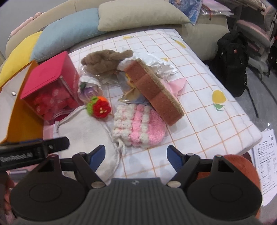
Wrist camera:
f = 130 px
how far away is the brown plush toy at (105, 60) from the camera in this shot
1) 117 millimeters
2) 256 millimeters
2
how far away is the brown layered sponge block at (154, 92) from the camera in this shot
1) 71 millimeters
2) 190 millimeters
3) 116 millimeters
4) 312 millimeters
2
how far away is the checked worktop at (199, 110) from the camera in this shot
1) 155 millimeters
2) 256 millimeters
2
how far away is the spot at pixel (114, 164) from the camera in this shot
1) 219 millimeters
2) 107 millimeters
1
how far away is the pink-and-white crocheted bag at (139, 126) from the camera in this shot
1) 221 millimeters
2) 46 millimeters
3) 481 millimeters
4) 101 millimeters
1
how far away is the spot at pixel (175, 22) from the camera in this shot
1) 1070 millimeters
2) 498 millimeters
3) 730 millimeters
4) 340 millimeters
2
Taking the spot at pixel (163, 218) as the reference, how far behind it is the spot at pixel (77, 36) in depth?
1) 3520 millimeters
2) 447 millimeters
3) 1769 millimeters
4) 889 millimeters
2
